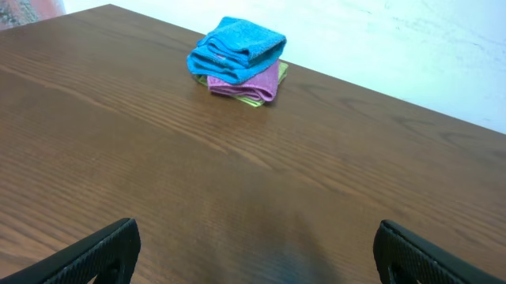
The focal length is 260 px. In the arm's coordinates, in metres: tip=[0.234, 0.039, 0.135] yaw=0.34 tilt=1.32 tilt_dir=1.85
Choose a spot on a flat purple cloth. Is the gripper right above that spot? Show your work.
Flat purple cloth: at (254, 84)
Where the gripper would land: below the picture
Error right in the picture ≈ 0.023 m
Error up in the picture ≈ 0.310 m
Picture right, in the arm's axes = (cos(yaw), sin(yaw)) = (cos(0.34), sin(0.34)) = (0.943, 0.333)
Picture up, in the arm's axes = (-sin(yaw), cos(yaw)) = (-0.333, 0.943)
Move = error right × picture right + error up × picture up = 0.023 × (0.943, 0.333) + 0.310 × (-0.333, 0.943) = (-0.082, 0.300) m
Target = tip + move = (0.234, 0.039) + (-0.082, 0.300) = (0.152, 0.339) m
Length of the move = √((-0.082)² + 0.300²) = 0.311 m
Lined up (within 0.02 m)? 0.311 ≥ 0.02, so no
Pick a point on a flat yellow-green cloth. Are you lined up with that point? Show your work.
Flat yellow-green cloth: at (252, 102)
Where the gripper would land: below the picture
Error right in the picture ≈ 0.028 m
Error up in the picture ≈ 0.321 m
Picture right, in the arm's axes = (cos(yaw), sin(yaw)) = (cos(0.34), sin(0.34)) = (0.943, 0.333)
Picture up, in the arm's axes = (-sin(yaw), cos(yaw)) = (-0.333, 0.943)
Move = error right × picture right + error up × picture up = 0.028 × (0.943, 0.333) + 0.321 × (-0.333, 0.943) = (-0.080, 0.312) m
Target = tip + move = (0.234, 0.039) + (-0.080, 0.312) = (0.154, 0.351) m
Length of the move = √((-0.080)² + 0.312²) = 0.322 m
Lined up (within 0.02 m)? 0.322 ≥ 0.02, so no
